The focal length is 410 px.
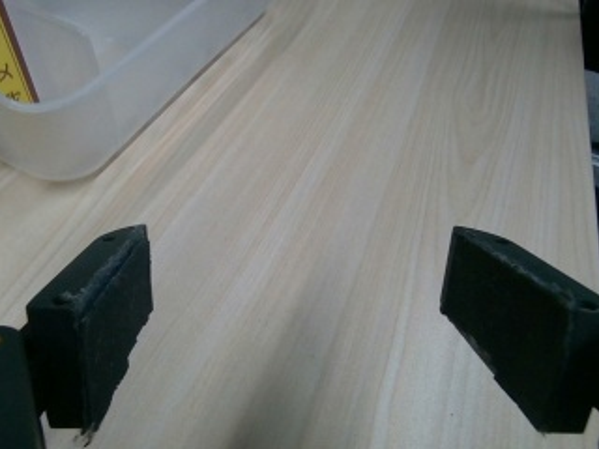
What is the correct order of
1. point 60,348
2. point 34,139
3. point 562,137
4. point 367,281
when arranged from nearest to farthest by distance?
point 60,348
point 34,139
point 367,281
point 562,137

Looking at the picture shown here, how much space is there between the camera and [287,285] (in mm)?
168

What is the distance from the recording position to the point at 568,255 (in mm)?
205

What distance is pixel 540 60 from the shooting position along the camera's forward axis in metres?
0.311

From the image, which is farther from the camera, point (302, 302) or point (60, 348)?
point (302, 302)

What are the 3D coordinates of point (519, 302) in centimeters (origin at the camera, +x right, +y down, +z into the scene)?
(4.0, 1.4, 7.7)

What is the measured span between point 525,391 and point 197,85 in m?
0.216

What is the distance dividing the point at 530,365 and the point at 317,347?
90mm

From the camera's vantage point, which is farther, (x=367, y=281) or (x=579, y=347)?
(x=367, y=281)

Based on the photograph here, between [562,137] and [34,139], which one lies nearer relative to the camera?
[34,139]

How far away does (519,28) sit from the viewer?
33.4 cm

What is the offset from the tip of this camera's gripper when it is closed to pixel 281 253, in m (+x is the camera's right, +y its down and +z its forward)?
(-0.007, 0.005, 0.062)

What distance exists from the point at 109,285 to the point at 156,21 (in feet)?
0.818

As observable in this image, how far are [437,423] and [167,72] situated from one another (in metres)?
0.185

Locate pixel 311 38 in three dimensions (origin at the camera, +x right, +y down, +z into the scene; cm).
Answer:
(0.8, -12.8, 28.0)

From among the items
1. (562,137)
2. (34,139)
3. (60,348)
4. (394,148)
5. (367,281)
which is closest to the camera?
(60,348)

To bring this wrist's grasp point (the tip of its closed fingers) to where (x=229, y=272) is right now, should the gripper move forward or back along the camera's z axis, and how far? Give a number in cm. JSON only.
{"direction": "forward", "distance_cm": 5.2}

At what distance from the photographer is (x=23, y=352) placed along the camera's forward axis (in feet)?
0.187

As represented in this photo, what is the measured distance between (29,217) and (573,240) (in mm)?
254

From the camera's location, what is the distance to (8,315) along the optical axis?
0.455 ft

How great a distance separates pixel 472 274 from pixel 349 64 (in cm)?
21.2

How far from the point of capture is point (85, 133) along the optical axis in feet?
0.500

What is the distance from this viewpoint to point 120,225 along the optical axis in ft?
0.555

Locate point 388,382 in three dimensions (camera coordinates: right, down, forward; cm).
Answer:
(3.2, 5.8, 15.2)

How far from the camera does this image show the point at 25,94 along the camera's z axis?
6.37 inches

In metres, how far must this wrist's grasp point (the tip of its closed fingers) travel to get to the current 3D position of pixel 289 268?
0.060

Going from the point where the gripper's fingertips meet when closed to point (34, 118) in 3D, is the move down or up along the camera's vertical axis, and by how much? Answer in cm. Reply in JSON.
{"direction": "up", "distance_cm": 4.4}
